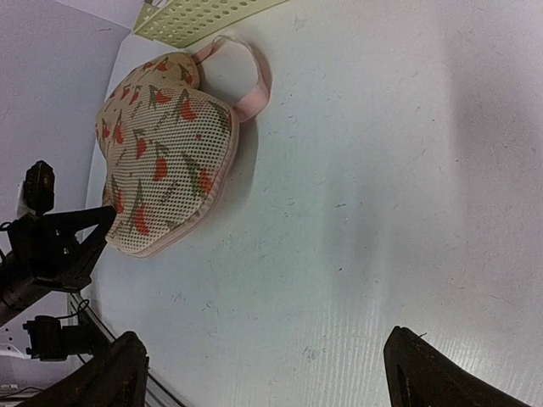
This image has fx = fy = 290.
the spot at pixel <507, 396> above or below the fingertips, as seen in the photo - below
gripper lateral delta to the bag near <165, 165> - 8.7 centimetres left
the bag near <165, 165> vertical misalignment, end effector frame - 1.1 centimetres up
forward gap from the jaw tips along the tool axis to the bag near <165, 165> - 17.1 centimetres
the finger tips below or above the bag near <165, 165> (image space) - below
